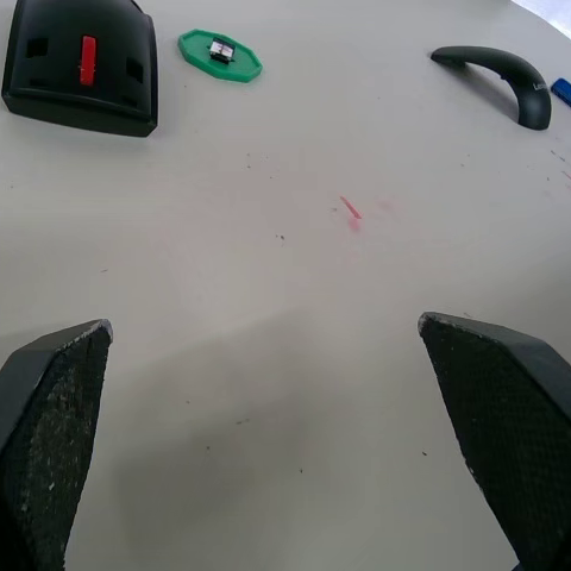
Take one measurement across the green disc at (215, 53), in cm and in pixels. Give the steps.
Actual size ≈ 4.5 cm
Opposite edges: (181, 36), (257, 75)
Apparent size = √((257 − 181)² + (75 − 36)²) = 85 px
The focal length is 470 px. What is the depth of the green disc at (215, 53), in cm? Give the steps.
Distance from the camera = focal length × actual size / apparent size = 470 × 4.5 / 85 = 24.9 cm
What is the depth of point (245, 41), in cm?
27.3
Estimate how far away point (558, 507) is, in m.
0.062
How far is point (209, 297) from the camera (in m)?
0.146
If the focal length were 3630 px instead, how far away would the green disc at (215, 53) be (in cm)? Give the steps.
Distance from the camera = focal length × actual size / apparent size = 3630 × 4.5 / 85 = 192.2 cm
